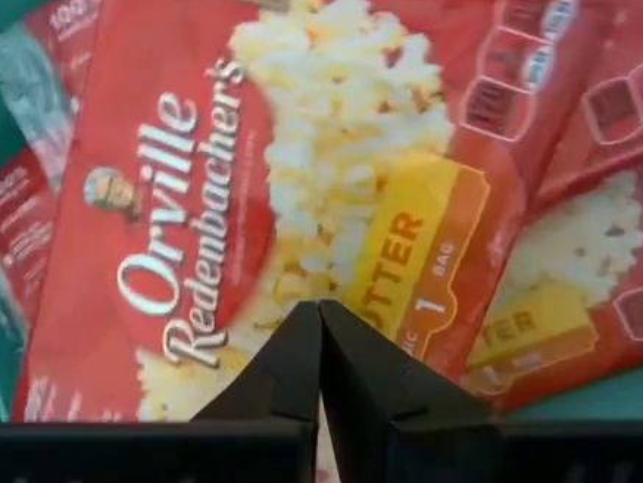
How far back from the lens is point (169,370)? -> roughly 114 millimeters
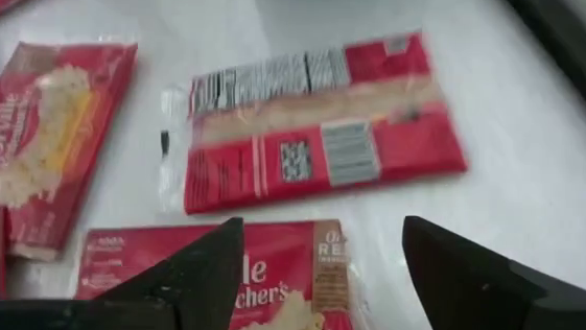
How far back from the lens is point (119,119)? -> roughly 240 millimeters
